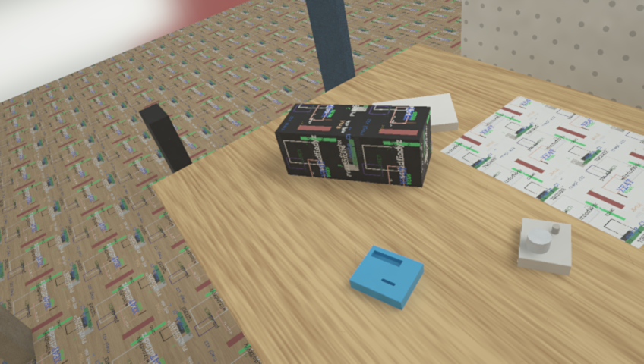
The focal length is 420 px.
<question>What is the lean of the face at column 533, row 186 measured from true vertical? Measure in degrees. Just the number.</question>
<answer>90</answer>
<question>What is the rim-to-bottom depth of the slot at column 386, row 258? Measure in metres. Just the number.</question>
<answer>0.008</answer>
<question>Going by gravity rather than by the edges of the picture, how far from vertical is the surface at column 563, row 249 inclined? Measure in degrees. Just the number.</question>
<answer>90</answer>
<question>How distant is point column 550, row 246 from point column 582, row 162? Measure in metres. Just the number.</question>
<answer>0.190</answer>
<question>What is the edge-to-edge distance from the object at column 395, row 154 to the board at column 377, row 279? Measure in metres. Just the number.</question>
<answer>0.135</answer>
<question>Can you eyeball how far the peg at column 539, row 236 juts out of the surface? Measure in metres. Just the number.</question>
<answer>0.017</answer>
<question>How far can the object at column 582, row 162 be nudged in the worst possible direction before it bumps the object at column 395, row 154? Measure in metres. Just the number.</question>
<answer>0.014</answer>
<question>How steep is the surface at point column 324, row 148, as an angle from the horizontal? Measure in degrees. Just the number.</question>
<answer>90</answer>
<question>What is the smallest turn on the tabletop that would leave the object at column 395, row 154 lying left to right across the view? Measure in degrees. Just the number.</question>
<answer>21</answer>
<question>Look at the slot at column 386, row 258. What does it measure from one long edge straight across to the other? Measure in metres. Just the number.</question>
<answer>0.010</answer>
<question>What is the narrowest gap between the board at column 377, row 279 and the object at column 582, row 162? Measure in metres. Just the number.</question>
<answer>0.196</answer>
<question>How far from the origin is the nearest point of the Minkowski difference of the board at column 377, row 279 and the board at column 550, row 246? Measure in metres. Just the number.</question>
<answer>0.109</answer>
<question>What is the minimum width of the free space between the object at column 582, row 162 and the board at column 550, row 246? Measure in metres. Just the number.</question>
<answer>0.030</answer>
